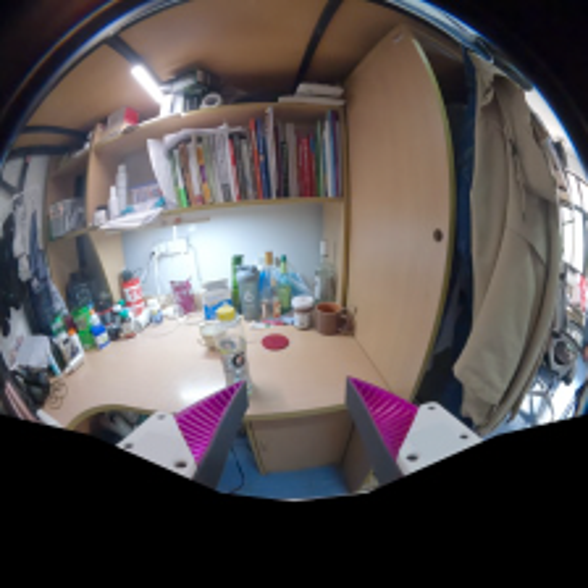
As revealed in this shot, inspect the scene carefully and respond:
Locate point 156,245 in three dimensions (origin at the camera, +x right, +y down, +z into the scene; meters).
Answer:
(-0.727, -0.247, 1.021)

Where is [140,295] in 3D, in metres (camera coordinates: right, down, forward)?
(-0.739, 0.013, 0.912)

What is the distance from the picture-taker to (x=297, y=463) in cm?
87.2

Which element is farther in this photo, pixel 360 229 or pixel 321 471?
pixel 321 471

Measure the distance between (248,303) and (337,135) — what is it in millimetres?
734

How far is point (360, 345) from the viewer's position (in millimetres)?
758

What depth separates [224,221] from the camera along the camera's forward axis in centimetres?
107.2

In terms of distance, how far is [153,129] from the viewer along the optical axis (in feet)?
1.84

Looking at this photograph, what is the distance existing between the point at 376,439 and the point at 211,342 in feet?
2.34

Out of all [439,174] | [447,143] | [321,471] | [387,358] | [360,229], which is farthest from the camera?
[321,471]

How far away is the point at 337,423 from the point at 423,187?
837 mm

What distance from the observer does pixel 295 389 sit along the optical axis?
22.57 inches

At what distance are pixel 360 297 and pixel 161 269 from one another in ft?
3.27

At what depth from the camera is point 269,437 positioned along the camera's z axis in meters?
0.74

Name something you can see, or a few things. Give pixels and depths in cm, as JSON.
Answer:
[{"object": "bottles", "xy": [258, 284], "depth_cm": 92.2}, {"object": "bookshelf", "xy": [250, 164], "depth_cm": 68.5}]

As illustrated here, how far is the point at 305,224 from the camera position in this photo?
116.5cm

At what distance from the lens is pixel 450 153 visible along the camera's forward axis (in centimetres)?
27.4

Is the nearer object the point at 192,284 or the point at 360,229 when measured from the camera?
the point at 360,229
